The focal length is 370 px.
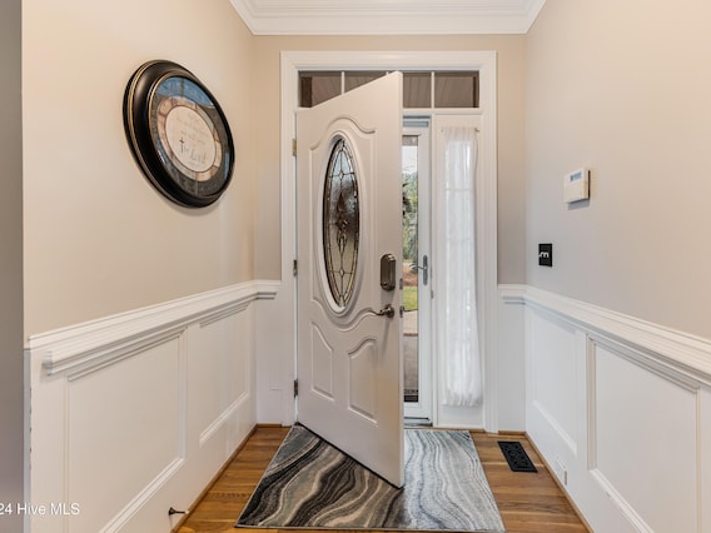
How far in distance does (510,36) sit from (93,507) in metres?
2.90

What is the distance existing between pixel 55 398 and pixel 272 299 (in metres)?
1.36

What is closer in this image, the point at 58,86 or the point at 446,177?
the point at 58,86

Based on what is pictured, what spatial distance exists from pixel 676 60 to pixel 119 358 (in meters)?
1.89

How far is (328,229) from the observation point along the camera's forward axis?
216 centimetres

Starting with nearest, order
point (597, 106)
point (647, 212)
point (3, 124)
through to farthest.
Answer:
point (3, 124)
point (647, 212)
point (597, 106)

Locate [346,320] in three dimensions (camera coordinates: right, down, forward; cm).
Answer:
(-5, 29, 200)

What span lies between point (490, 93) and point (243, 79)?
1462mm

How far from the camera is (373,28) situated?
2.23m

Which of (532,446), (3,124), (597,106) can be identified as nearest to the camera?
(3,124)

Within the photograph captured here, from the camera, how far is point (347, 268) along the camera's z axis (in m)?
2.04

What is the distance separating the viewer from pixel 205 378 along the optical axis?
1763 millimetres

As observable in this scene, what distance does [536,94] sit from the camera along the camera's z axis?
2.03 meters

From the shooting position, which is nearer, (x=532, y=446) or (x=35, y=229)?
(x=35, y=229)

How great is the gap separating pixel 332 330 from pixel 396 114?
1180 millimetres

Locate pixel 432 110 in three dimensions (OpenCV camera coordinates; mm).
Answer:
(474, -953, 2248)

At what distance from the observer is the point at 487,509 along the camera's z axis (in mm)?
1600

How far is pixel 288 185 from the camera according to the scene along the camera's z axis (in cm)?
230

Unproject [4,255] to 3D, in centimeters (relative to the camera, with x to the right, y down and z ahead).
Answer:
(-86, -3, 94)

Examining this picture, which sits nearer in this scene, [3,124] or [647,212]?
[3,124]

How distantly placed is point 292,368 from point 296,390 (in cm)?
15

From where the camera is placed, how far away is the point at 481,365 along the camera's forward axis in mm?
2224

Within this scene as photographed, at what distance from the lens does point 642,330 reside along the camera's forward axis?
113 centimetres
